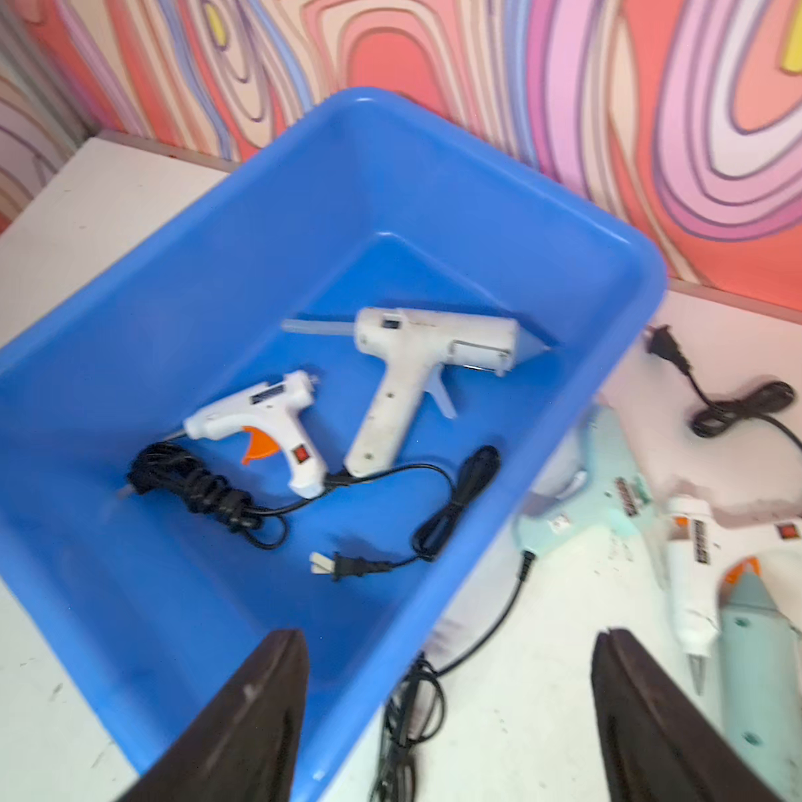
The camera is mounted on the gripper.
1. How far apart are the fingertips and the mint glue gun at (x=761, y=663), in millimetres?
295mm
